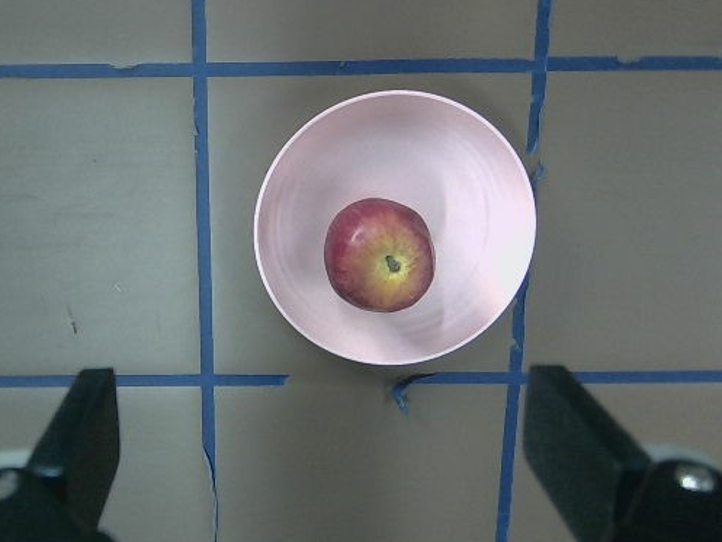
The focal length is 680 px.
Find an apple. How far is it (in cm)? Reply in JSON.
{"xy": [379, 244], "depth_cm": 42.8}
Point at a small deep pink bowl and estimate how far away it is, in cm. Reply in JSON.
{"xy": [411, 148], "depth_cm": 47.9}
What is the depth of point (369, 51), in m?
0.47
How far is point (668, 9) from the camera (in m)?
0.46
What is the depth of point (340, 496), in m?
0.55
